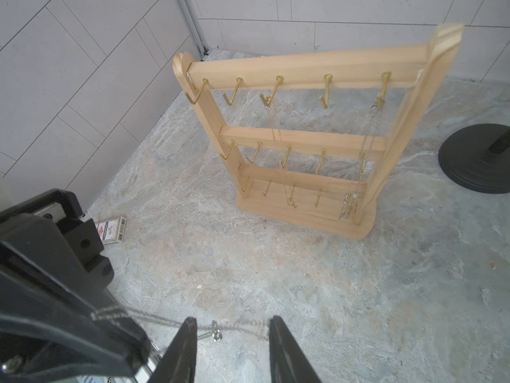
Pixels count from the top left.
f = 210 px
How should I move — left/right, up/down — so the gripper aims at the jewelry display stand near (299, 138)? A rough figure will do. 80 millimeters right; 36 millimeters up
If the gripper moves 500 millimeters in the direction it points, is it still short of the jewelry display stand near (299, 138), or not? nope
